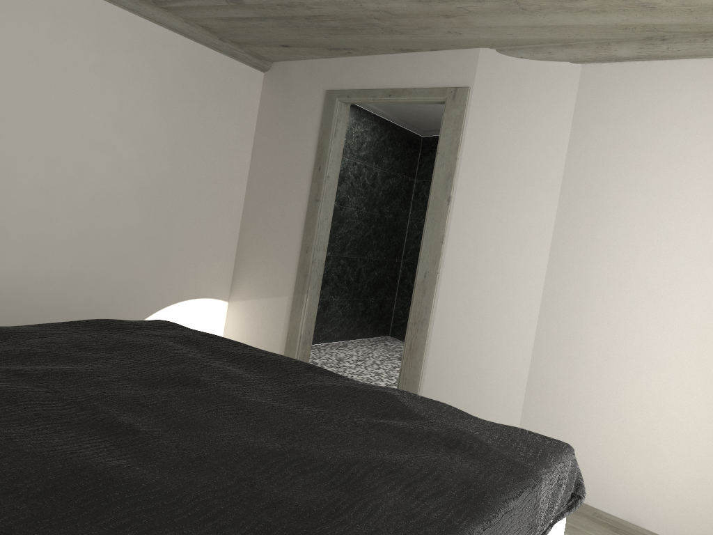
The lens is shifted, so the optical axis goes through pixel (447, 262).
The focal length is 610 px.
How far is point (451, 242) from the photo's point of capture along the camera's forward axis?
4.26 meters

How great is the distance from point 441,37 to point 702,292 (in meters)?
2.37

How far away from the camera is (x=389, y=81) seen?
4719mm

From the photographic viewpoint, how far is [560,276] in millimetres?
3882

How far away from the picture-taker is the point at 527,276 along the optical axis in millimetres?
4000

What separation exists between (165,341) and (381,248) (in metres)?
5.33

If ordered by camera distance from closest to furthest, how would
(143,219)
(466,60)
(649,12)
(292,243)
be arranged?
1. (649,12)
2. (466,60)
3. (143,219)
4. (292,243)

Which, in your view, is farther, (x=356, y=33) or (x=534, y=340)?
(x=356, y=33)

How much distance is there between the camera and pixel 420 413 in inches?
88.6

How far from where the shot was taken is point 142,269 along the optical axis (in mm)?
4884

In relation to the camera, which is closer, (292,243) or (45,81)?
(45,81)

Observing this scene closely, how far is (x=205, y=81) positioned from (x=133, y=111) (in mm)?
736

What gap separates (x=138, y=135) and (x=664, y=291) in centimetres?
397

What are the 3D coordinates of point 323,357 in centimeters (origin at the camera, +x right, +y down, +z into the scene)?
(-132, 100, 643)

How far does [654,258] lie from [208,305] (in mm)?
3956

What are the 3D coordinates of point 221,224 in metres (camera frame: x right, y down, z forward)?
(-2.05, -0.35, 5.52)

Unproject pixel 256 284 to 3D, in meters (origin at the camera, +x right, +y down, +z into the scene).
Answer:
(-1.73, 0.20, 5.52)

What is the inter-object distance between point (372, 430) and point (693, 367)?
7.06 ft

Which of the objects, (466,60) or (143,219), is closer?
(466,60)

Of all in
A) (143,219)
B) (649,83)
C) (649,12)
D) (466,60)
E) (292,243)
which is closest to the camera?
(649,12)

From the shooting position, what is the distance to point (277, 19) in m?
4.35

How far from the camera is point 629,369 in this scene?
358cm

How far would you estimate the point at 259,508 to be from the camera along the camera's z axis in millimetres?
1318
